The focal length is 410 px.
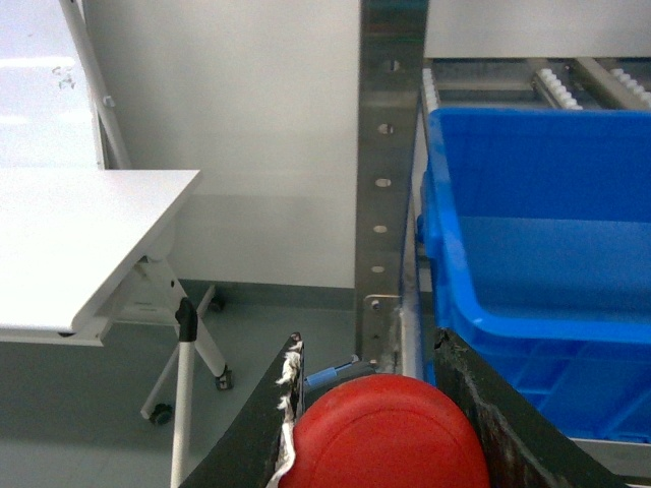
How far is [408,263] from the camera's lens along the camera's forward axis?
1.572 feet

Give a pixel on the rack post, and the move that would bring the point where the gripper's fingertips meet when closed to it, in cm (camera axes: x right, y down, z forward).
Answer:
(393, 151), offset (4.1, -11.4, 26.1)

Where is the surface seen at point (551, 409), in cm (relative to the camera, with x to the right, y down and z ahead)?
(17.4, 12.4, 33.3)

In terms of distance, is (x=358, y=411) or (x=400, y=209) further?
(x=400, y=209)

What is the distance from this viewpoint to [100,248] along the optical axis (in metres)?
0.704

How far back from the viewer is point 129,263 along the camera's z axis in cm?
69.9

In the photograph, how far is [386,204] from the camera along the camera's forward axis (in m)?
0.396

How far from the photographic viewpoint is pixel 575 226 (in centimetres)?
57.3

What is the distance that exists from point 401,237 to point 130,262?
0.504m

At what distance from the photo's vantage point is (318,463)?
0.218 ft

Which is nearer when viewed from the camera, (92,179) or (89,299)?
(89,299)

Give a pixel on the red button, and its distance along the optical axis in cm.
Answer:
(393, 431), 7.0 cm

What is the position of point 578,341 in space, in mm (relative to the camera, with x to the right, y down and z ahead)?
(150, 53, 256)

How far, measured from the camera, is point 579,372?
0.292m

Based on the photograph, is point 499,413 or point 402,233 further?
point 402,233

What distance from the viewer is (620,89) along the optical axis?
0.891 metres

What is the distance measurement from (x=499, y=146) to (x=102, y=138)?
0.869 metres

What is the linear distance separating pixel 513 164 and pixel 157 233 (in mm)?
620

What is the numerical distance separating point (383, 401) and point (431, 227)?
12.04 inches
